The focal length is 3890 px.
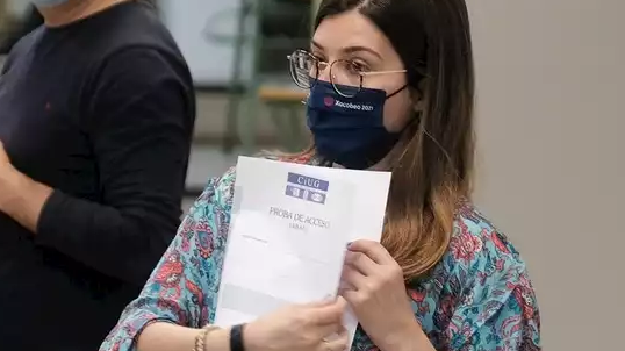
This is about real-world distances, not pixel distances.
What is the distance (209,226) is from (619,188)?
355cm

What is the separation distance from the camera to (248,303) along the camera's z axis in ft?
12.6

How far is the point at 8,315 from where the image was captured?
18.0 feet

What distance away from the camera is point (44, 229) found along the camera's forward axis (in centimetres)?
533

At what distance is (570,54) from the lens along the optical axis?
7.42 m

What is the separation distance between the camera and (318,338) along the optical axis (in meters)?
3.72

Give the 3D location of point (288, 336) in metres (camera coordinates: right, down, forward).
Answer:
(-0.02, 0.15, 3.69)

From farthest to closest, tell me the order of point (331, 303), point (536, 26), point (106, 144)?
point (536, 26) → point (106, 144) → point (331, 303)

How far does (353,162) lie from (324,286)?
0.30 metres

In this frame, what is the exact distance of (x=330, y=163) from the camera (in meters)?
4.07

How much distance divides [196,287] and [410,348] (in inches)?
12.5

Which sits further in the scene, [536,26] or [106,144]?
[536,26]

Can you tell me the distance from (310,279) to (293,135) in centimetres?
896

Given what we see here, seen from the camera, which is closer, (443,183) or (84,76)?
(443,183)

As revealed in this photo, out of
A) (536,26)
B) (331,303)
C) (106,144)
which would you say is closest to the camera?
(331,303)

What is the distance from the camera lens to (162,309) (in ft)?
12.9

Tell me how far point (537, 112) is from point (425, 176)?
3.46 m

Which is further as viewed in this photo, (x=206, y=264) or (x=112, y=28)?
(x=112, y=28)

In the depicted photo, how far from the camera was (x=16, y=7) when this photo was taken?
14578 millimetres

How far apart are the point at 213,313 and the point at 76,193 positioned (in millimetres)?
1573

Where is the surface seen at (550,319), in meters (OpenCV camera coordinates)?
(0.46, 0.28, 7.57)

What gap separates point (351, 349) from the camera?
3.84 meters

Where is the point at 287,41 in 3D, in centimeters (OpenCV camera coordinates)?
(-8, -44, 1278)
